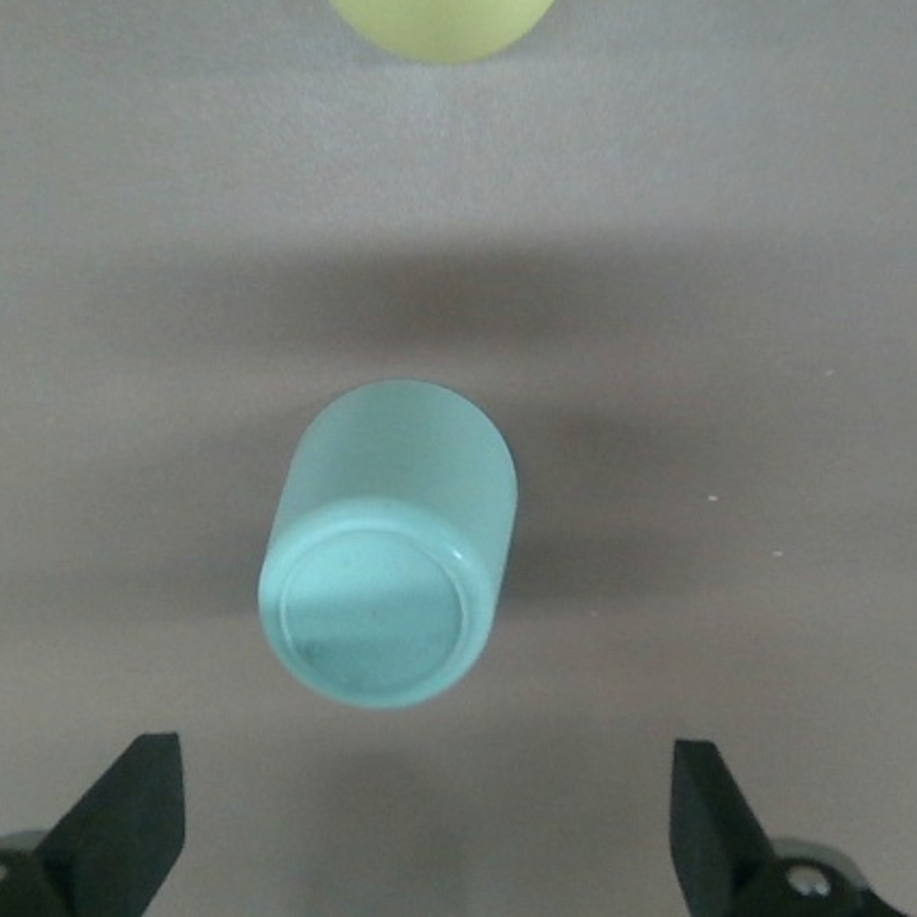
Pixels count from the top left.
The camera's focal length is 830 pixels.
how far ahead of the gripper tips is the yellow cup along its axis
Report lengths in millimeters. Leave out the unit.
44
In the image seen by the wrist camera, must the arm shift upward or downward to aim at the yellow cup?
up
